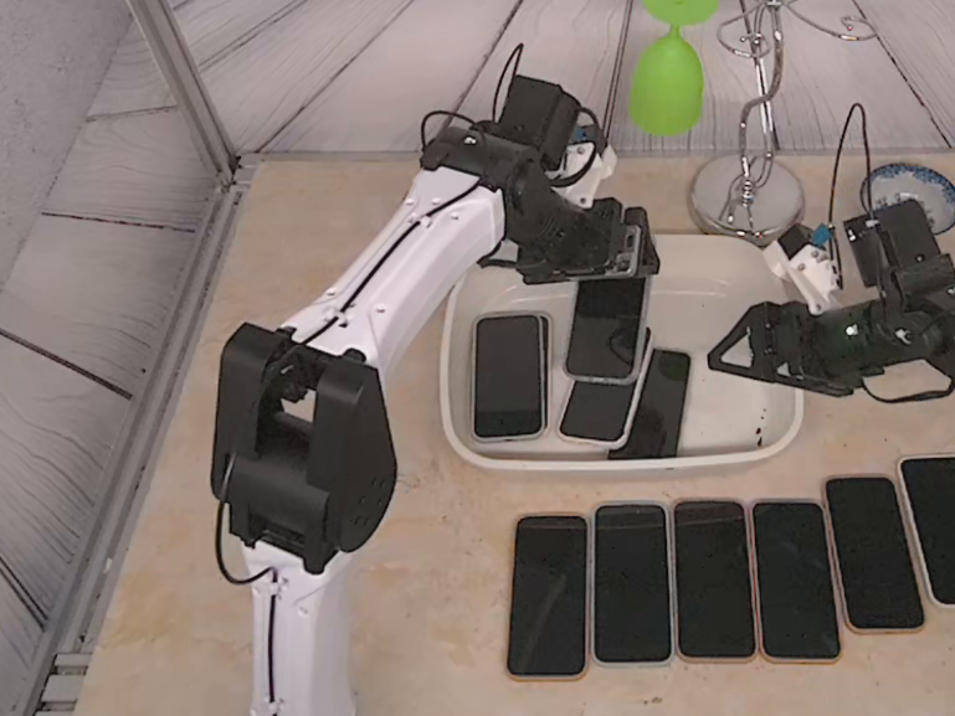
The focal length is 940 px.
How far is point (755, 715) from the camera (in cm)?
80.3
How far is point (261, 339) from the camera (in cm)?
53.9
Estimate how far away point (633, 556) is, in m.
0.886
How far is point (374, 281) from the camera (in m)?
0.580
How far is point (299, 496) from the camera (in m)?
0.537
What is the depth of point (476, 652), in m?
0.841
